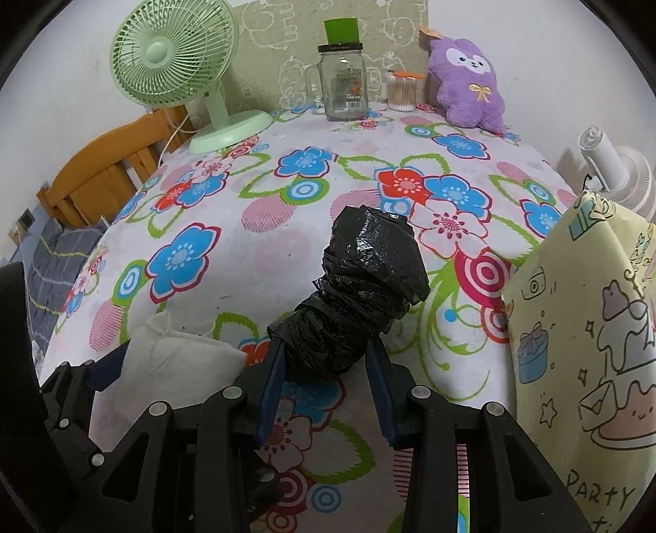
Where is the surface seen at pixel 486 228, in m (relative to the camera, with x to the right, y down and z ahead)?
(0.138, -0.045, 0.183)

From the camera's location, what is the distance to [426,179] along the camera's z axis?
23.1cm

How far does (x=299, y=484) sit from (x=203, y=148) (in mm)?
475

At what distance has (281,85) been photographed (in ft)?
1.364

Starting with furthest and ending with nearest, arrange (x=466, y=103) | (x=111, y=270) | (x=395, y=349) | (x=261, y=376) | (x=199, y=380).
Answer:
(x=466, y=103) > (x=111, y=270) > (x=395, y=349) > (x=199, y=380) > (x=261, y=376)

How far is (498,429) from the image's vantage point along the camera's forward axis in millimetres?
53

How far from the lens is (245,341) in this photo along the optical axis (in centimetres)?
15.1

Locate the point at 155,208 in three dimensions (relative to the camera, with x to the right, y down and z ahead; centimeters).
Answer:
(-23.4, -9.9, 27.8)

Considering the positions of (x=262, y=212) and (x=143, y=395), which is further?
(x=262, y=212)

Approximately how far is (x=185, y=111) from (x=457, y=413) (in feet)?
2.309

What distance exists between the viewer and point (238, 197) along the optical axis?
251 mm

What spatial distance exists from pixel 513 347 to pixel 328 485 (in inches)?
5.01

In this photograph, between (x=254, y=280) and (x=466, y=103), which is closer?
(x=254, y=280)

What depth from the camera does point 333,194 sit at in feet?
0.751

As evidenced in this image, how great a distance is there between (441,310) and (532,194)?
0.214 meters

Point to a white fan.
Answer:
(615, 172)

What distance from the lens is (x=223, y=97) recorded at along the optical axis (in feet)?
1.140

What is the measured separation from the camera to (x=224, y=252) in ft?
0.662

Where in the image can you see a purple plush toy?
(468, 82)

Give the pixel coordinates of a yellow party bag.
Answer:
[582, 328]
